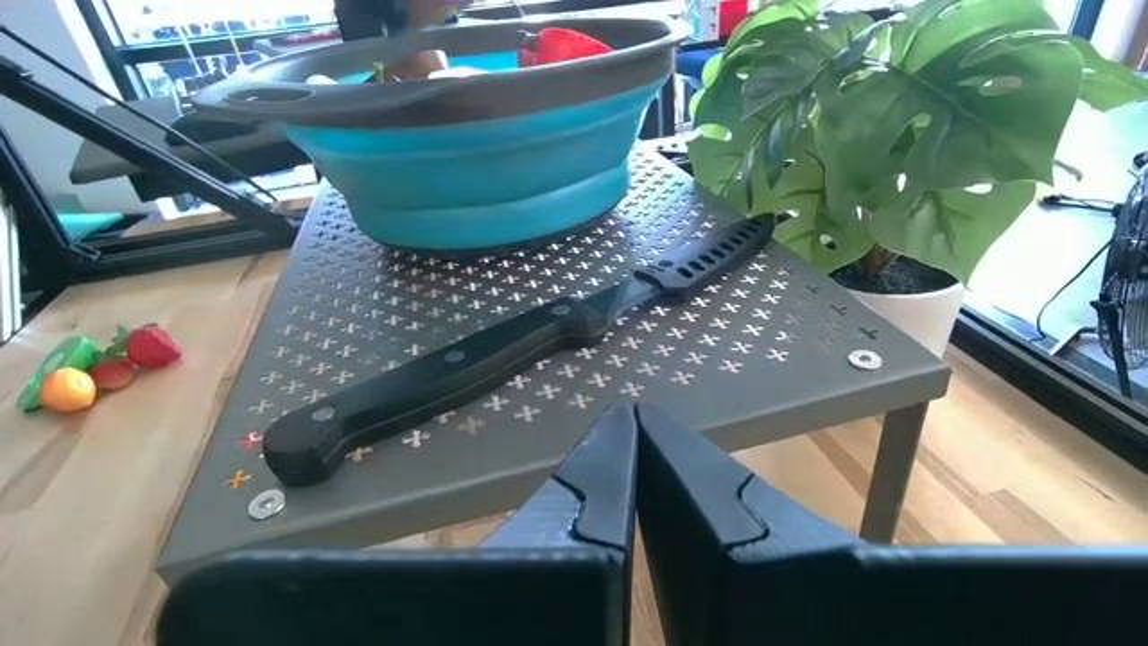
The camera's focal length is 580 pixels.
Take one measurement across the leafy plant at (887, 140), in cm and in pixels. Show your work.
Real size ≈ 16.3 cm
Edges: (693, 140), (1059, 140)
Size in pixels = 1059 - 693 = 366 px
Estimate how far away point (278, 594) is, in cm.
3.4
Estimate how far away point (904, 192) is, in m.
0.233
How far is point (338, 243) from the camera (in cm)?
28.9
